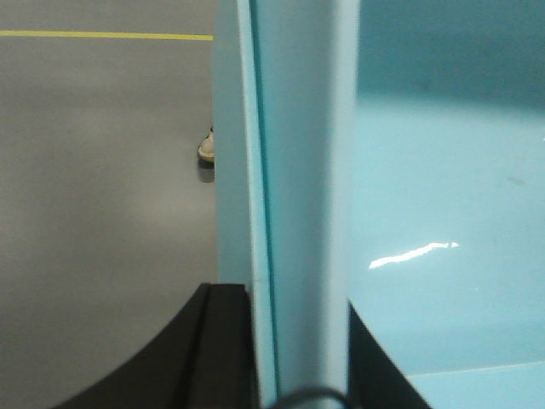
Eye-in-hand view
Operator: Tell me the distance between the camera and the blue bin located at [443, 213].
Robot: approximately 8.1 in
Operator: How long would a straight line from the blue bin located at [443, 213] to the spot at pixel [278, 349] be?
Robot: approximately 5.6 in
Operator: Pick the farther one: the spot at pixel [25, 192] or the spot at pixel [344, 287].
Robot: the spot at pixel [25, 192]
